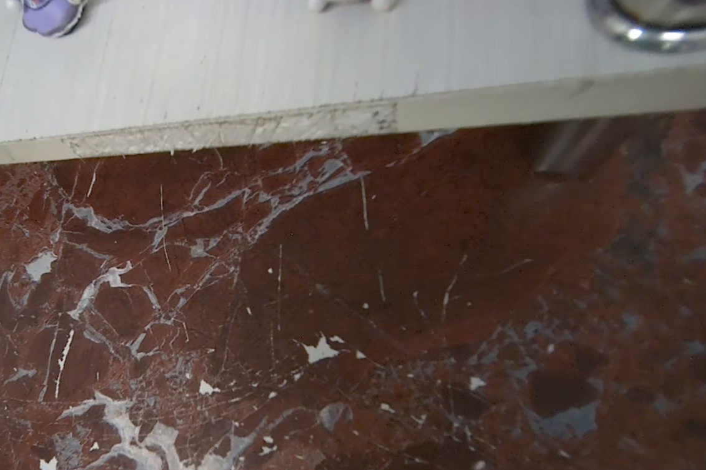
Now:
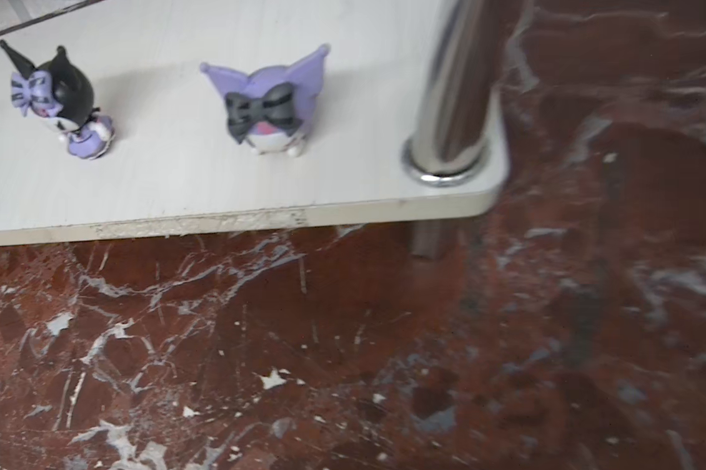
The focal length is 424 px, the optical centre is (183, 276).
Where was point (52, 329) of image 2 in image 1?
[32, 273]
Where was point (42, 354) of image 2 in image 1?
[22, 305]
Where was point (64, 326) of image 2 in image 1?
[46, 269]
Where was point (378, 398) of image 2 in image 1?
[476, 383]
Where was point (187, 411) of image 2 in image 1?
[204, 387]
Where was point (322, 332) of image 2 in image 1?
[392, 286]
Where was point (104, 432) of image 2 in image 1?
[100, 407]
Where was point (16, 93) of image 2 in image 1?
out of view
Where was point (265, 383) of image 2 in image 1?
[310, 355]
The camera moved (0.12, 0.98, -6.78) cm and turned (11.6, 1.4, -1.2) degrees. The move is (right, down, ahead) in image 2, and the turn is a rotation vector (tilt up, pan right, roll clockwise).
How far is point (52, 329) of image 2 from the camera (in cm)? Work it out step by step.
Same point in image 1: (32, 273)
Lens distortion: small
With the camera's turn undone = (32, 273) rotated by (-11.6, -1.4, 1.2) degrees = (16, 357)
Parallax in x = 16 - 52 = -36 px
Pixels from centre = 16 - 183 = -167 px
Depth = (focal length × move right - pixels from centre × move ahead) / parallax = (424 × 0.12 - (-167) × (-6.78)) / (-36) = (50.88 - 1132.26) / (-36) = -1081.38 / (-36) = 30.0 cm
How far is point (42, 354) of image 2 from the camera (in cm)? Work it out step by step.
Same point in image 1: (22, 305)
Lens distortion: small
With the camera's turn undone = (22, 305) rotated by (-11.6, -1.4, 1.2) degrees = (3, 391)
Parallax in x = 3 - 42 = -39 px
Pixels from centre = 3 - 183 = -180 px
Depth = (focal length × move right - pixels from centre × move ahead) / parallax = (424 × 0.12 - (-180) × (-6.78)) / (-39) = (50.88 - 1220.4) / (-39) = -1169.52 / (-39) = 30.0 cm
